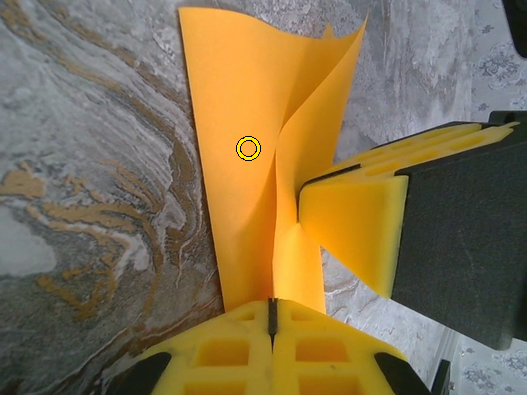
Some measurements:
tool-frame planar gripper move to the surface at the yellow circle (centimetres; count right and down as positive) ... [-0.7, -4.5]
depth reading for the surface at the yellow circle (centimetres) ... 9.1
